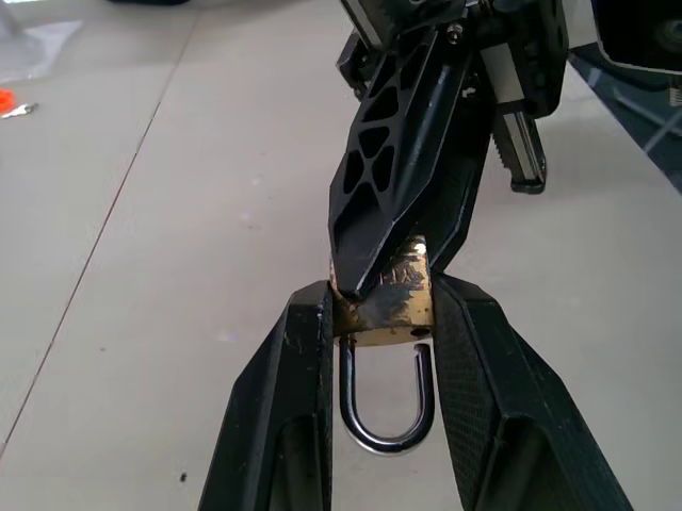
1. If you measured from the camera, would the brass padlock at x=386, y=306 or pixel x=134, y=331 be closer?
The brass padlock at x=386, y=306 is closer.
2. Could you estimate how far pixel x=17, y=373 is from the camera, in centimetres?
20.9 cm from the camera.
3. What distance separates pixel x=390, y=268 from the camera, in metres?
Looks like 0.097 m.
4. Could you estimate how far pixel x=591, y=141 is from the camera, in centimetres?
It's 29.7 cm away.
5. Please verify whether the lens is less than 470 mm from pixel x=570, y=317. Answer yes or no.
Yes
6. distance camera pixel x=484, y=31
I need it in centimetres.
10.2 cm.
